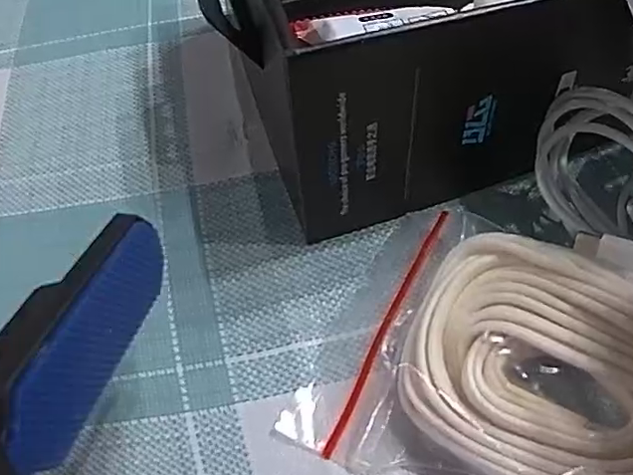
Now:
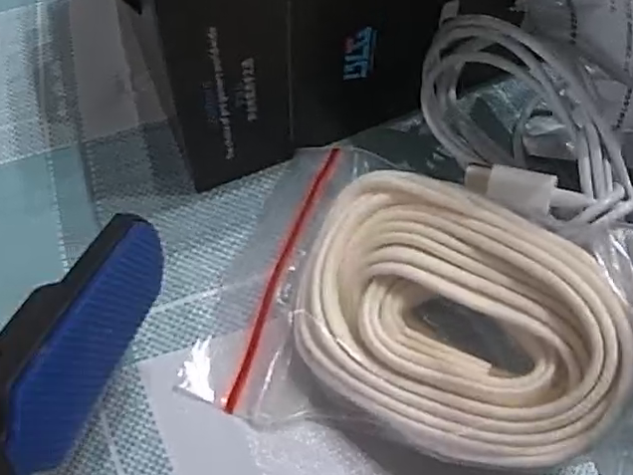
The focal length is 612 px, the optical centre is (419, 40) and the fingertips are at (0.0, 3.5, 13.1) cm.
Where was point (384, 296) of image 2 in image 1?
[488, 353]
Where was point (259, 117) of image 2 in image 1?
[377, 176]
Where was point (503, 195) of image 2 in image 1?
[609, 261]
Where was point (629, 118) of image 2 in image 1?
out of view
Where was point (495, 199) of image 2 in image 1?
[600, 263]
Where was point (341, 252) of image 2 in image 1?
[448, 309]
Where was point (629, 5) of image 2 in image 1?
out of view
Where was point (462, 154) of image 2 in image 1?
[571, 221]
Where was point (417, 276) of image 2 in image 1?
[521, 334]
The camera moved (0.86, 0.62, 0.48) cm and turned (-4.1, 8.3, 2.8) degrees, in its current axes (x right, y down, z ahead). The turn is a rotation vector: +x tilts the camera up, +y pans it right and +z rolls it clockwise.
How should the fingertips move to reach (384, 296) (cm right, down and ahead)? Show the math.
Same point in image 1: (488, 353)
Lens distortion: too large to triangulate
Depth by eye ≈ 12.1 cm
Right of the camera ≈ -0.7 cm
Down from the camera ≈ 5.4 cm
From the fingertips = (right, down, depth) − fingertips = (-0.7, 5.4, 12.1) − (0.0, 3.5, 13.1) = (-0.7, 1.9, -1.0) cm
Between the fingers? maybe
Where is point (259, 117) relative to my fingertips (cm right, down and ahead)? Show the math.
Same point in image 1: (377, 176)
Lens distortion: too large to triangulate
Depth by eye ≈ 15.5 cm
Right of the camera ≈ -4.2 cm
Down from the camera ≈ 2.0 cm
From the fingertips = (right, down, depth) − fingertips = (-4.2, 2.0, 15.5) − (0.0, 3.5, 13.1) = (-4.2, -1.5, 2.4) cm
Between the fingers? no
